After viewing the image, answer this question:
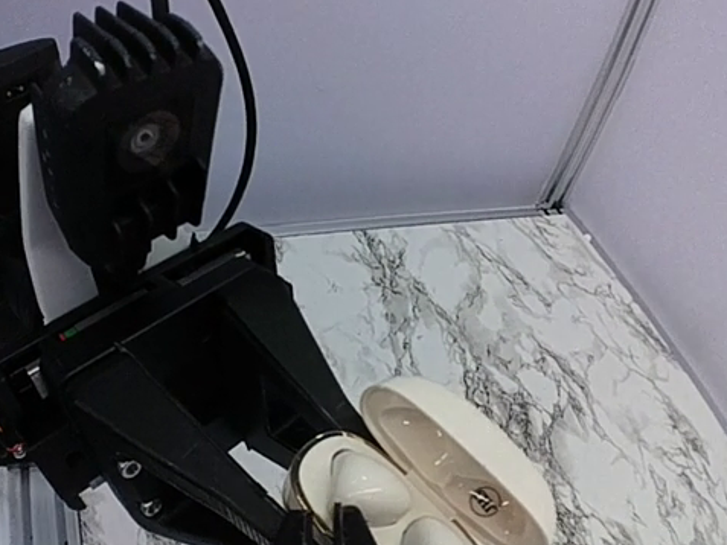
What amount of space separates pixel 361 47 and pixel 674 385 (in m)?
0.558

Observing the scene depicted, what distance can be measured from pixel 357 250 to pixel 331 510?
532 millimetres

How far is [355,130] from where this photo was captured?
0.625 meters

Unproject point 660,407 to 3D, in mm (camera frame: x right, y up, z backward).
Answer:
(358, -161, -550)

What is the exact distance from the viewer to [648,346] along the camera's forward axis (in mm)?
622

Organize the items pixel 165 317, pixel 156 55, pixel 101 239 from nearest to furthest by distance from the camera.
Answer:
pixel 156 55, pixel 101 239, pixel 165 317

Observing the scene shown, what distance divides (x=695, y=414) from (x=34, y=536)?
0.710 m

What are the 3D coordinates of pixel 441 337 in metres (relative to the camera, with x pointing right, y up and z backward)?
(0.084, -0.069, -0.558)

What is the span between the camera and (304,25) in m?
0.506

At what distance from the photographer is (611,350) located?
0.601 m

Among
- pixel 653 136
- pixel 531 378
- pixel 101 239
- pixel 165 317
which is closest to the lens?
pixel 101 239

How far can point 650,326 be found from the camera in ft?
2.128

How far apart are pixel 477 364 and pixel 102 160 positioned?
0.496m

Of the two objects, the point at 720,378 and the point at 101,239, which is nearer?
the point at 101,239

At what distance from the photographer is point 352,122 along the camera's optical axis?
0.617 metres

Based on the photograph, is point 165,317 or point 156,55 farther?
point 165,317

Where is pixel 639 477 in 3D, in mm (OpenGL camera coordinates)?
(295, -215, -477)

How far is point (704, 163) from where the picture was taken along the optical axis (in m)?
0.587

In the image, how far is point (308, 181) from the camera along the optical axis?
0.656 meters

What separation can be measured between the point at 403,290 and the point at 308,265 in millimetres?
110

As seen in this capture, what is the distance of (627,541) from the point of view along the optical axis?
422mm

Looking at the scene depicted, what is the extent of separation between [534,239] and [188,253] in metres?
0.639

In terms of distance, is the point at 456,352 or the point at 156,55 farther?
the point at 456,352
